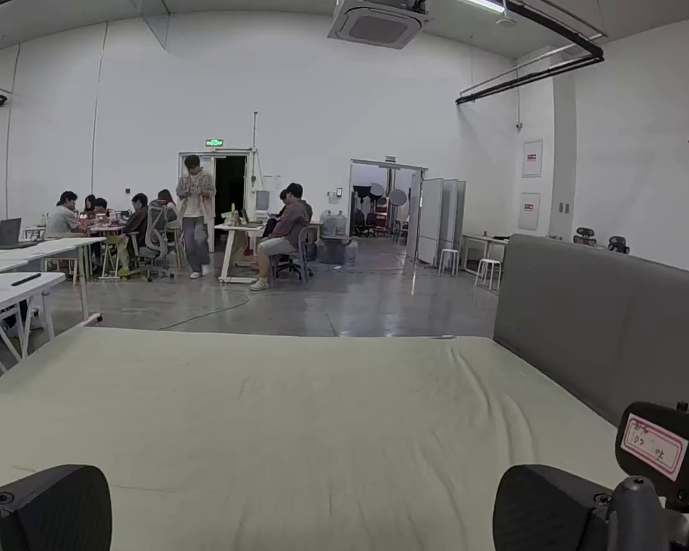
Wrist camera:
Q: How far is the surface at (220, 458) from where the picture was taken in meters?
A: 0.65 metres.
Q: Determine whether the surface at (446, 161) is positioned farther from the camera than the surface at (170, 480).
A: yes
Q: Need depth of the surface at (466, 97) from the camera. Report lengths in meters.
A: About 6.24 metres from the camera.
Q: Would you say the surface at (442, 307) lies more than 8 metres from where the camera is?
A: no
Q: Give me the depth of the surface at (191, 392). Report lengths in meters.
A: Roughly 0.90 metres.
